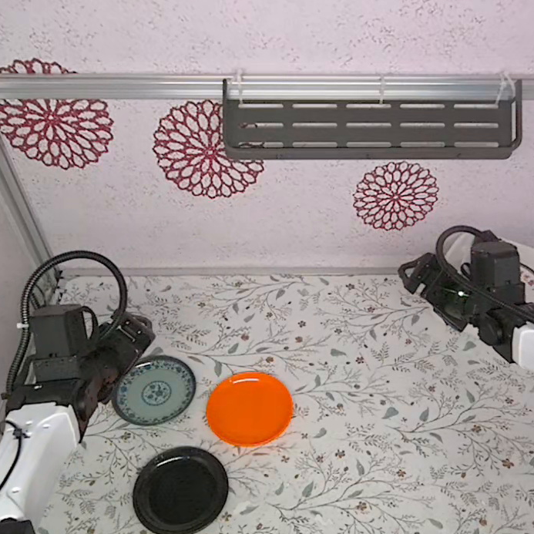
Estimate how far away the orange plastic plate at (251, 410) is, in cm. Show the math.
Real size ≈ 14.1 cm
Edges: (251, 371), (251, 448)
Apparent size = 448 − 371 = 77 px
Focal length ≈ 570 px
Depth = focal length × real size / apparent size = 570 × 14.1 / 77 = 104.4 cm
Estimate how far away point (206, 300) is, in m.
1.20
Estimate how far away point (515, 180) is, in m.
1.13
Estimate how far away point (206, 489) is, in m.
0.91
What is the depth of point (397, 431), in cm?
99.8
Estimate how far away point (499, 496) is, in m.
0.92
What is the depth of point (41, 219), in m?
1.18
